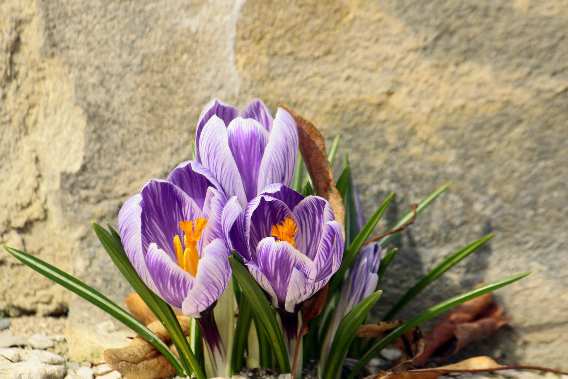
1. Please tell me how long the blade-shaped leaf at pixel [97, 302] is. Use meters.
Probably 0.093 m.
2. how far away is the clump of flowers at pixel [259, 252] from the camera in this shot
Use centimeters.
Approximately 24.9 cm.
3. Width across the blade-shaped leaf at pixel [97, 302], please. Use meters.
My estimate is 0.005 m.
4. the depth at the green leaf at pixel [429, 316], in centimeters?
I'd say 30.1 cm.
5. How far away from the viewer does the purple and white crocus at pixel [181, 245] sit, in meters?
About 0.269 m.
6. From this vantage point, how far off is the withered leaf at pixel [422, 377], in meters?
Roughly 0.301 m.
